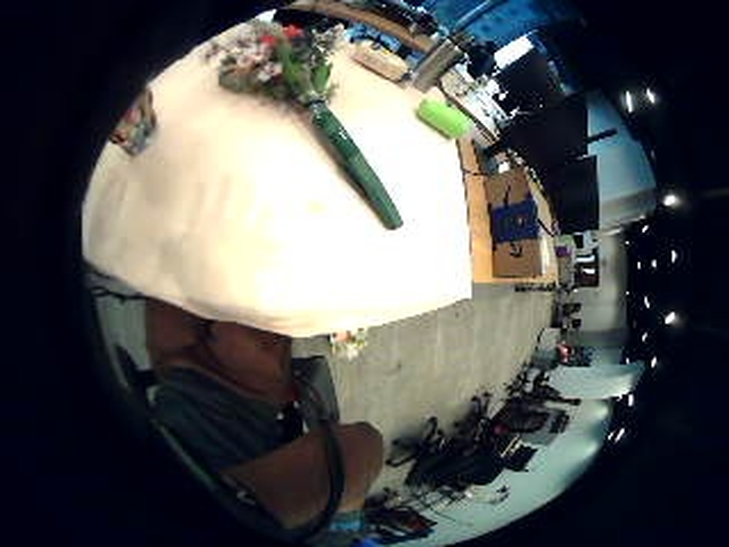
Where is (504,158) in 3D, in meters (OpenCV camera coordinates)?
(0.573, -0.382, 0.565)

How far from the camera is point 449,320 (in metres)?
1.213

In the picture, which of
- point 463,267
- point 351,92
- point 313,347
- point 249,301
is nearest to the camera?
point 249,301

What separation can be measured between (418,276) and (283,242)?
0.230 metres

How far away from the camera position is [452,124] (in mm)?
343

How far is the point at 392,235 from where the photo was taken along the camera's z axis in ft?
0.948

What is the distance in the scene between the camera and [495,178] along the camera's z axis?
0.495 m

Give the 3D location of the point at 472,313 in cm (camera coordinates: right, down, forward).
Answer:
(91.8, 56.5, 135.2)

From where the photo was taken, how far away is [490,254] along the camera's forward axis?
535 mm

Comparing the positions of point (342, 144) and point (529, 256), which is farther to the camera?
point (529, 256)

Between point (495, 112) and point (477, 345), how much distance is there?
6.106 ft

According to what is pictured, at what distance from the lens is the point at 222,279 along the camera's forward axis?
0.167m

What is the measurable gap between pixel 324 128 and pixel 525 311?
300.4cm

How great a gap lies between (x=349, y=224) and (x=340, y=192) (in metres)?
0.049

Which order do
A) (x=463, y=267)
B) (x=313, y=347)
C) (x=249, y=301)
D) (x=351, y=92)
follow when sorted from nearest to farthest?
(x=249, y=301), (x=351, y=92), (x=463, y=267), (x=313, y=347)

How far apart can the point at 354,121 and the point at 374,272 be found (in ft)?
0.859

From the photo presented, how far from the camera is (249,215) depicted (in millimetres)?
187

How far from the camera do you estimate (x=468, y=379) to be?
1374 millimetres

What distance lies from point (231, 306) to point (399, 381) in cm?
123.5

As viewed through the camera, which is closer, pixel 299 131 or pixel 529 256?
pixel 299 131

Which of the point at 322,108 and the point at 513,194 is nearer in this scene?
the point at 322,108

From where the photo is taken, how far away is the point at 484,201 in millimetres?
534

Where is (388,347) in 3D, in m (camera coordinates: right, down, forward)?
(0.122, 0.592, 0.969)
